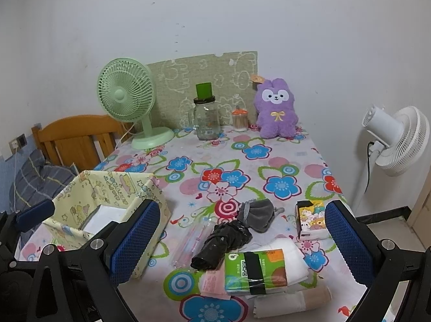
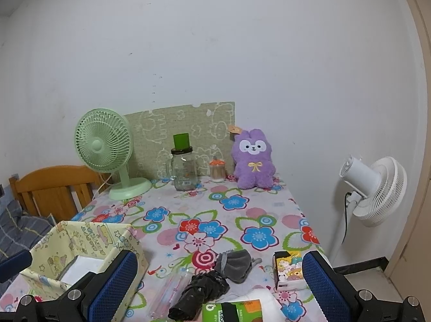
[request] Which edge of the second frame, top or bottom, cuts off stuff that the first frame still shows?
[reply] bottom
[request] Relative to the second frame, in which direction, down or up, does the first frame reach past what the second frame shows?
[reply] down
